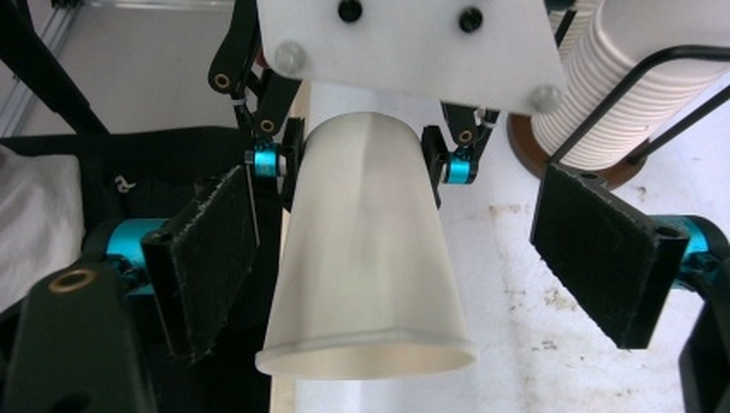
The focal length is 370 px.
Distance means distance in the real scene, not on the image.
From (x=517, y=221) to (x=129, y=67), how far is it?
1375 mm

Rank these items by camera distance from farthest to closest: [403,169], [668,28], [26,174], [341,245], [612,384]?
[26,174] > [612,384] > [668,28] > [403,169] > [341,245]

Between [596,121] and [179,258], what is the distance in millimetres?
241

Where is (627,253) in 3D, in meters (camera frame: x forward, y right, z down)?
(0.071, 0.051, 0.009)

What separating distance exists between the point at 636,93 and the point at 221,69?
215mm

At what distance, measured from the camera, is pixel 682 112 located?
1.014 feet

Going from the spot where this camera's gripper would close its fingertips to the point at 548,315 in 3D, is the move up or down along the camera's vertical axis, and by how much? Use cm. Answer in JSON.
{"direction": "down", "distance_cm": 6.3}

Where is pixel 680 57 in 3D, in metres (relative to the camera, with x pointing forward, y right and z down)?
(0.174, 0.149, -0.070)

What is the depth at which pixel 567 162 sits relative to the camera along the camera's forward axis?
27.5 cm

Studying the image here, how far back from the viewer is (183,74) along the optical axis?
3.930ft

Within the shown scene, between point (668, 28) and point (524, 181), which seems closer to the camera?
point (668, 28)

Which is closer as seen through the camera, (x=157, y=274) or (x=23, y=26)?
(x=157, y=274)

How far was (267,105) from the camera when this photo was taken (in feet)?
0.48

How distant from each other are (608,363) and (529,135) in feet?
0.55

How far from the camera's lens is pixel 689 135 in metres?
0.30

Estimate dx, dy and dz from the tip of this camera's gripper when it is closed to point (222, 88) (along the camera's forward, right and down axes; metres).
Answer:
(0.029, -0.063, -0.053)

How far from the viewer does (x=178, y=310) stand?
70 mm

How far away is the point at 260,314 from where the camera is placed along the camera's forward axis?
35.3 cm

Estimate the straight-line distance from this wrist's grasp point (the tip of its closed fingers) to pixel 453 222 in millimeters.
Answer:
171

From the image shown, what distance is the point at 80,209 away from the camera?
15.54 inches

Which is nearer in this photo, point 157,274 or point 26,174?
point 157,274

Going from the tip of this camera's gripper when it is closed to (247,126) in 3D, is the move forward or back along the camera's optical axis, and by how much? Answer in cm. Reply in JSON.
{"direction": "forward", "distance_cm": 4.0}

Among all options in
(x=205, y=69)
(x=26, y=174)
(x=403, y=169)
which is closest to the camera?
(x=403, y=169)

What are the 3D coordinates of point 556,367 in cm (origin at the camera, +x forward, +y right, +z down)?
(23.2, 12.1, 10.0)

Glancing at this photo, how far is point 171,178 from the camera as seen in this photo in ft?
1.48

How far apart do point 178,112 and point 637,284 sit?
1262 mm

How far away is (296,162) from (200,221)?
0.285 feet
